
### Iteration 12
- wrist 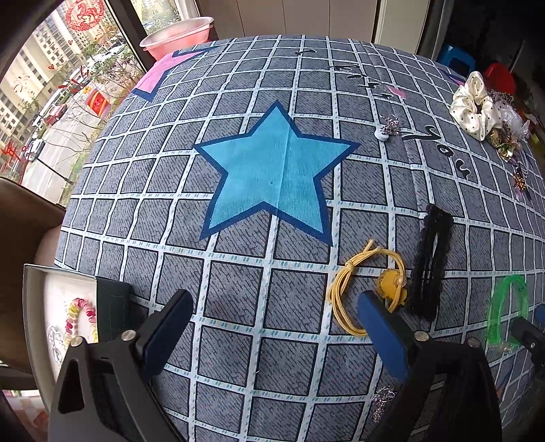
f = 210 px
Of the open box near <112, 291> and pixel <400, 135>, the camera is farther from pixel <400, 135>.
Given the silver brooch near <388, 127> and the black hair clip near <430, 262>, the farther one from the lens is the silver brooch.
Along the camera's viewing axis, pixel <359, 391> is 0.10 m out.

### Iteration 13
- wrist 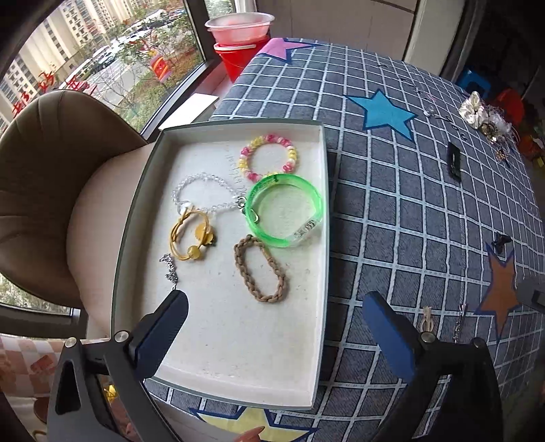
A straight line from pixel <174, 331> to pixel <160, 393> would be 0.18 m long.
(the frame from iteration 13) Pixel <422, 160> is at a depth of 0.23 m.
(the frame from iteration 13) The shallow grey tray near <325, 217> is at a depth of 0.18 m.
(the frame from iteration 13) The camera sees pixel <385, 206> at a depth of 0.21 m.
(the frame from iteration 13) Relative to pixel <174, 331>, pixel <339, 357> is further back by 0.09 m.
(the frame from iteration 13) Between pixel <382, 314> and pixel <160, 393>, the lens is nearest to pixel <382, 314>.
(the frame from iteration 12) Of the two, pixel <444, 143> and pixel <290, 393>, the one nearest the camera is pixel <290, 393>.
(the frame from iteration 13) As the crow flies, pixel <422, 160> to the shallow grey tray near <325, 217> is 0.19 m.
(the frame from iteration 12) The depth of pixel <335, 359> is 0.11 m.
